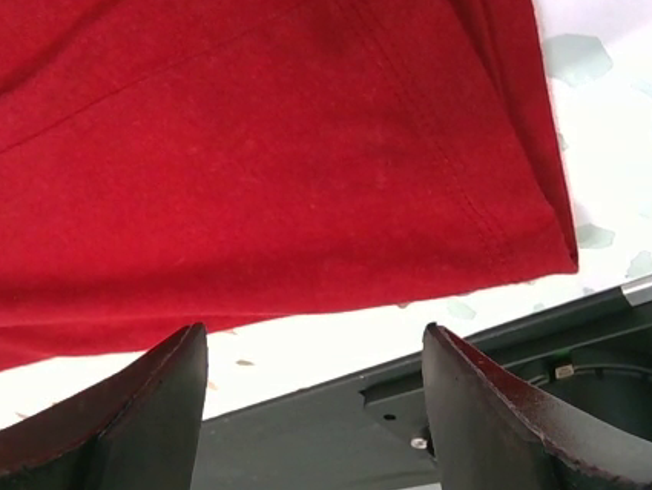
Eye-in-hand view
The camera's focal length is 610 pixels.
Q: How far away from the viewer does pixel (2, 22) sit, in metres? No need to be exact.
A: roughly 0.17 m
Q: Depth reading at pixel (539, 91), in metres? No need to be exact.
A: roughly 0.17 m
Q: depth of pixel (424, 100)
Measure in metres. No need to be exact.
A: roughly 0.17 m
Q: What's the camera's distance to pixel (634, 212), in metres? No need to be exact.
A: roughly 0.20 m
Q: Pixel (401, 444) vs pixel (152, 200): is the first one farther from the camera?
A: yes
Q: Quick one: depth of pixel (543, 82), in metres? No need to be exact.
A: roughly 0.16 m
